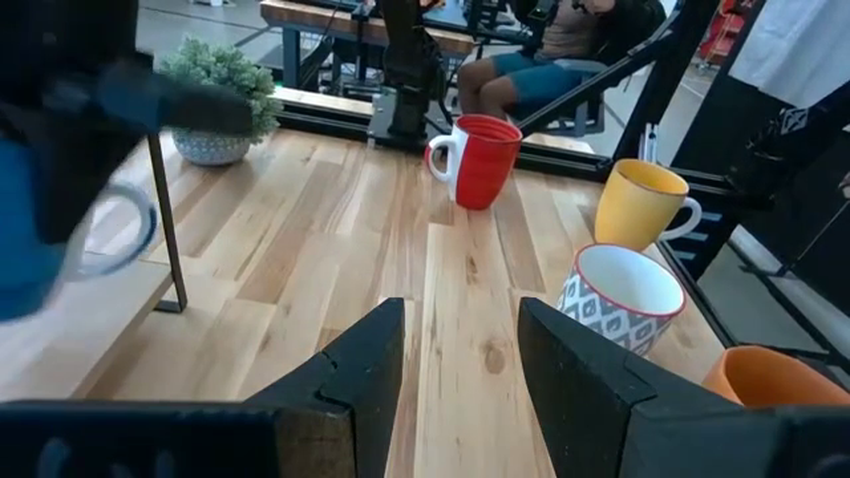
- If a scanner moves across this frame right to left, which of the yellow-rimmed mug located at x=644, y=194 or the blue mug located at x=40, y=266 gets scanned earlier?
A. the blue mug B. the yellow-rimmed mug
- B
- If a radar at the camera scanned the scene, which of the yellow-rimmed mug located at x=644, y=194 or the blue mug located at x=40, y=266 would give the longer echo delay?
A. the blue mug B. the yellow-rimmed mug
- B
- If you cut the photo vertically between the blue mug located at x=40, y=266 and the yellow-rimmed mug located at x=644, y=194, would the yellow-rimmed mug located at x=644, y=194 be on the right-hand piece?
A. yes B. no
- A
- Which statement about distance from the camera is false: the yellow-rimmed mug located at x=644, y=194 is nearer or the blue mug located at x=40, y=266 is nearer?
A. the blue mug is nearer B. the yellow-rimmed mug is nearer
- B
